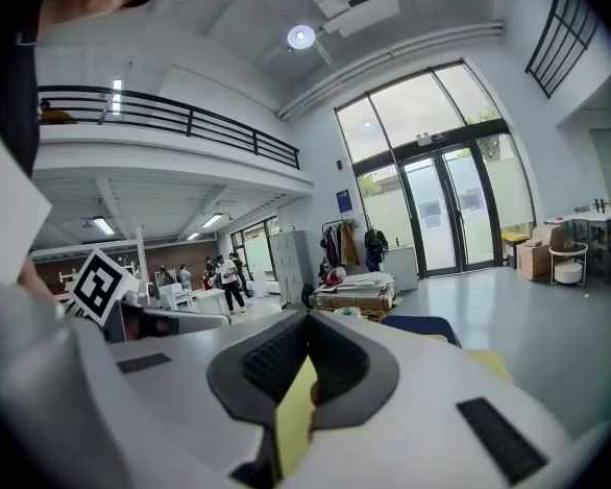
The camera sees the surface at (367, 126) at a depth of 297.9 centimetres.
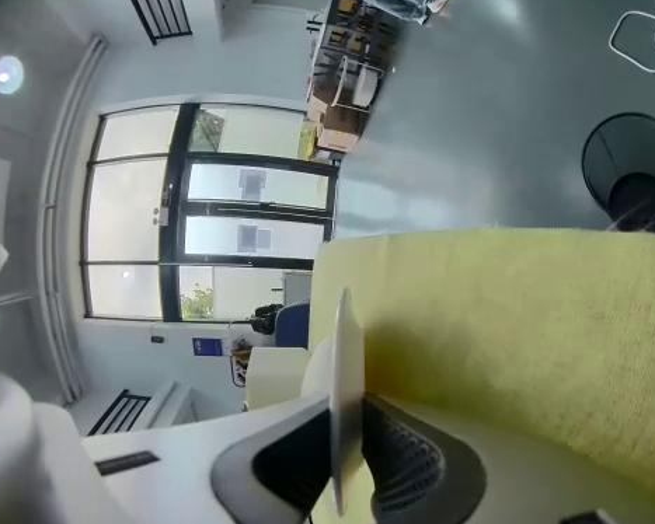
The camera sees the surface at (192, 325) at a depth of 300.2 centimetres.
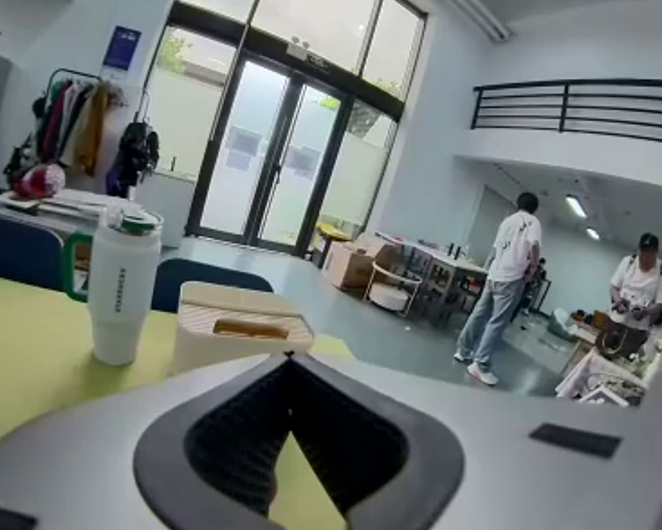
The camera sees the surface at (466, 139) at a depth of 416.1 centimetres.
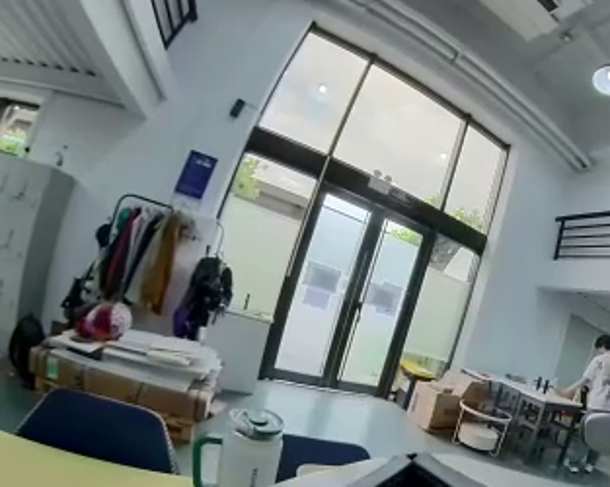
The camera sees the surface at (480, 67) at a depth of 346.0 centimetres.
